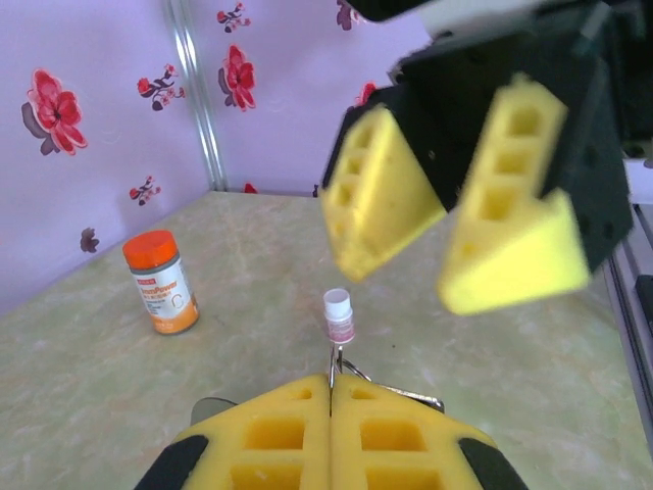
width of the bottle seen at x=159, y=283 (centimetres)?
Width-wise, the bottle seen at x=159, y=283 comes in at 4.8 cm.

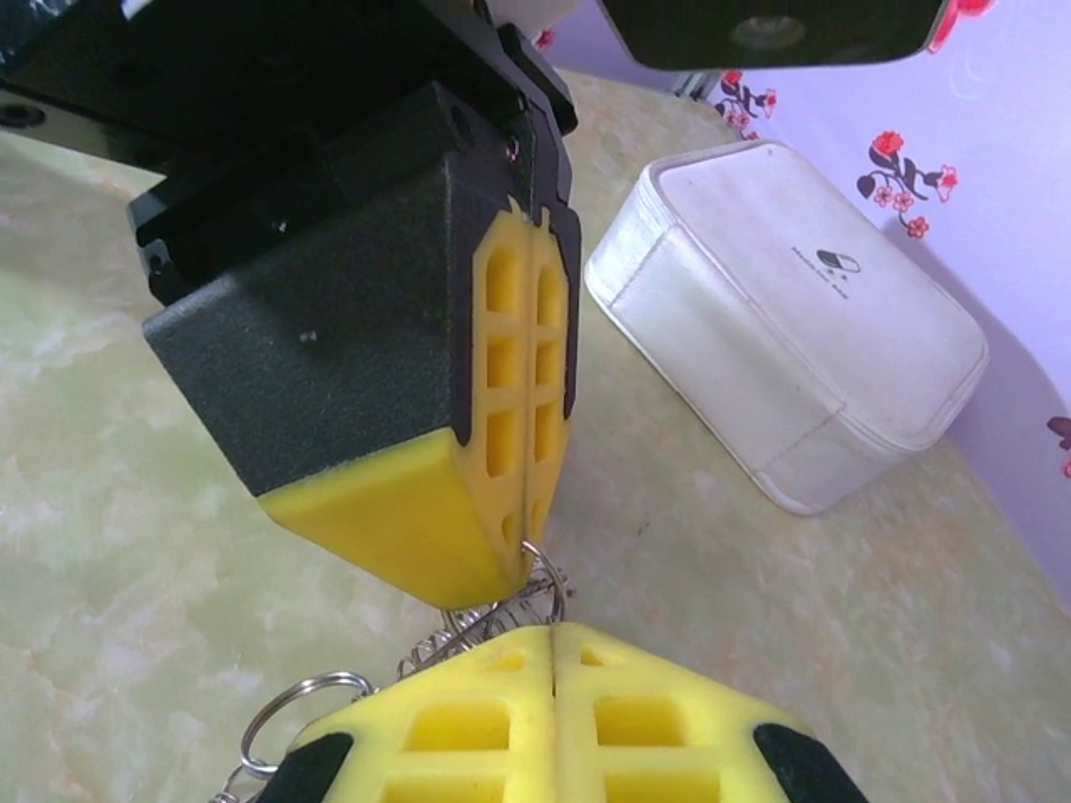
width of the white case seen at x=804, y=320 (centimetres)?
Width-wise, the white case seen at x=804, y=320 comes in at 24.3 cm.

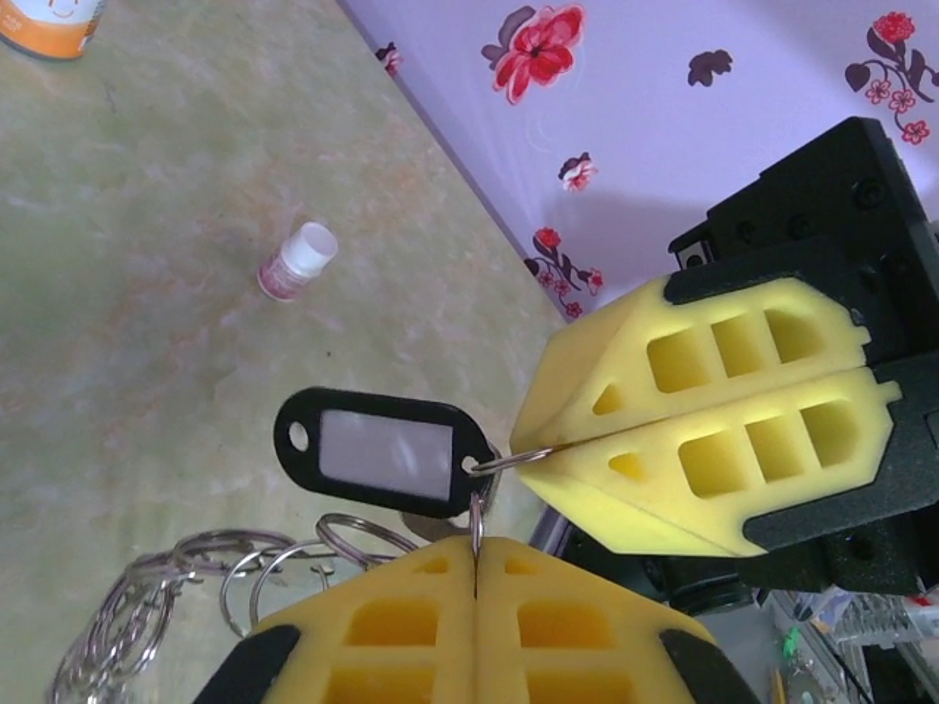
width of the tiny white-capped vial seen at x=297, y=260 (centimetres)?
Width-wise, the tiny white-capped vial seen at x=297, y=260 comes in at 2.6 cm.

